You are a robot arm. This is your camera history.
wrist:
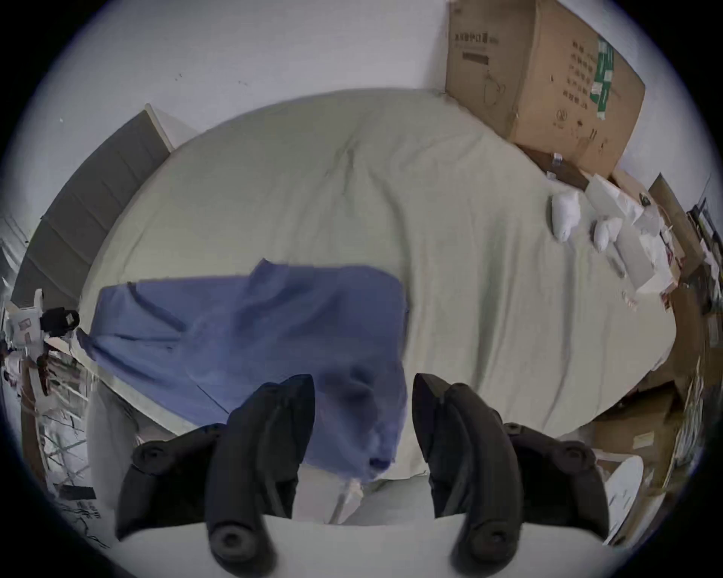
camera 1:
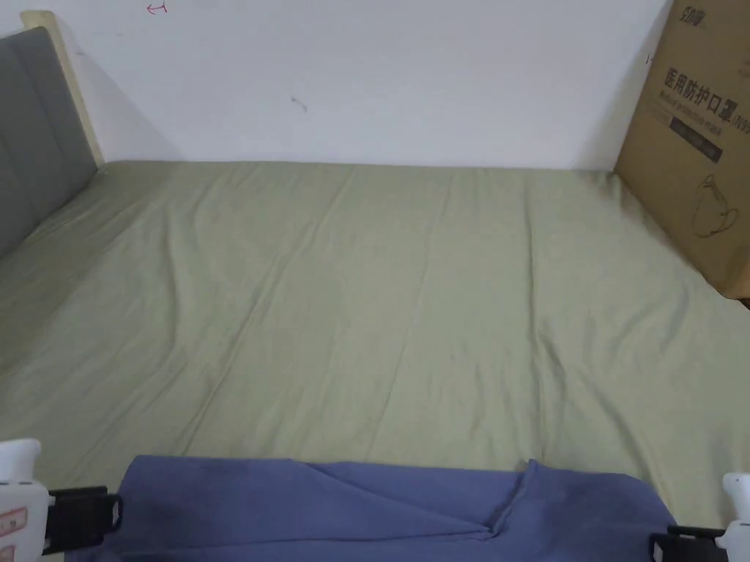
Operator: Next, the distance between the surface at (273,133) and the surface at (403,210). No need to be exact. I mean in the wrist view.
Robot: About 480 millimetres
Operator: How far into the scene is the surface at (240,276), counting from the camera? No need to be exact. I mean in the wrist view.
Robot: About 242 millimetres
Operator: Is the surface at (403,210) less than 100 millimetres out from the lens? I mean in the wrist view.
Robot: No
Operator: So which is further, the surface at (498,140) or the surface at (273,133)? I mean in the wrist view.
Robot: The surface at (273,133)
